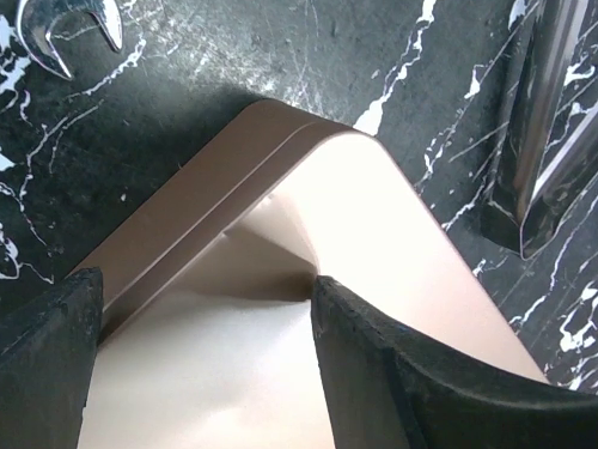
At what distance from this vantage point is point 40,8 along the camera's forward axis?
5.87 inches

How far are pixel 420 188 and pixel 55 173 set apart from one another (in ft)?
0.50

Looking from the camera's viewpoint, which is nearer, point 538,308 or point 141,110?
point 141,110

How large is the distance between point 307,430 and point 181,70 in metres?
0.13

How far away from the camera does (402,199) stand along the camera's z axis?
0.16 meters

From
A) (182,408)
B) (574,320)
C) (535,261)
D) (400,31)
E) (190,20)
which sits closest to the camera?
(182,408)

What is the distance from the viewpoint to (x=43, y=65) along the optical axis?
15.6cm

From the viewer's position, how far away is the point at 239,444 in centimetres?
16.7

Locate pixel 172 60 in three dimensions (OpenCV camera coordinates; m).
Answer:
(-0.044, -0.058, 0.177)

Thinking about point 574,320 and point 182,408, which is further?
point 574,320

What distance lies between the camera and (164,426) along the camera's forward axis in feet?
0.50

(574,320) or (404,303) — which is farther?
(574,320)

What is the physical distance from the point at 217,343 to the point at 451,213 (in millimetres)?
142

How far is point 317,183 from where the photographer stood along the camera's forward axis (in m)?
0.14

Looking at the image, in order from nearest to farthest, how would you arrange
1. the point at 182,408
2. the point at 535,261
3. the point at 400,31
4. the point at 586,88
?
1. the point at 182,408
2. the point at 400,31
3. the point at 586,88
4. the point at 535,261

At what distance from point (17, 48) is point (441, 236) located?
149 mm

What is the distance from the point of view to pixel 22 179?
170 millimetres

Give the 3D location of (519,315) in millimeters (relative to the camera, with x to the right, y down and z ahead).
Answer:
(114, 48, 292)

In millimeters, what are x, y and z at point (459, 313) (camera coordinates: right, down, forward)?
(52, 29, 183)

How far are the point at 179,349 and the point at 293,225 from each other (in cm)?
4.8

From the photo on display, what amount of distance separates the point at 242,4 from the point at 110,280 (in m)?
0.11

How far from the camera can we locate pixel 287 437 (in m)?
0.17

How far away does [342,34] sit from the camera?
0.653 feet
